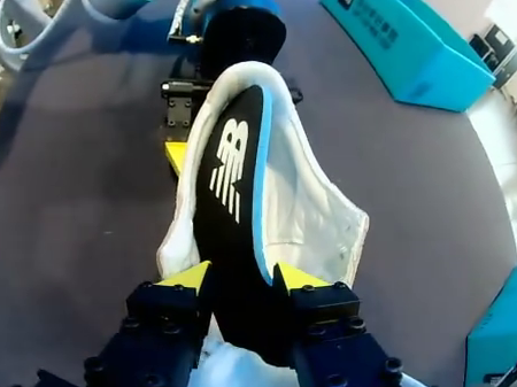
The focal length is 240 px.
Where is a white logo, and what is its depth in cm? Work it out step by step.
Location: (232, 147)
Edge pixels: (223, 204), (233, 120)
Apparent size = √((233 − 223)² + (204 − 120)²) = 85 px
Real size ≈ 4.7 cm
Distance from the camera = focal length × real size / apparent size = 240 × 4.7 / 85 = 13.3 cm
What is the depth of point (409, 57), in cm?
28.4
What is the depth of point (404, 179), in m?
0.269
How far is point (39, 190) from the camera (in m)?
0.187
